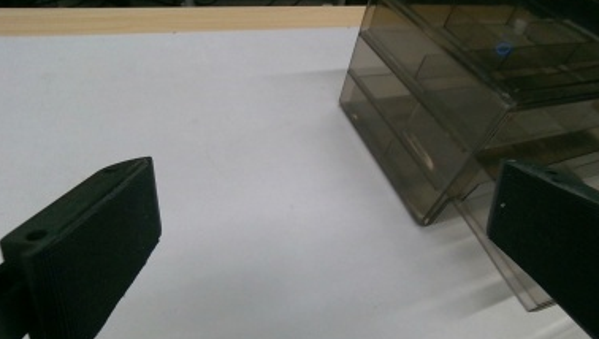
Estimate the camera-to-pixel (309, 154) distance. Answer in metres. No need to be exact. It's roughly 0.27 m from the lens.
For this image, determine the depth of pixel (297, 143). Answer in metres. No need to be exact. That's 0.27 m.
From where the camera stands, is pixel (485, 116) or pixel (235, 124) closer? I'd say pixel (485, 116).
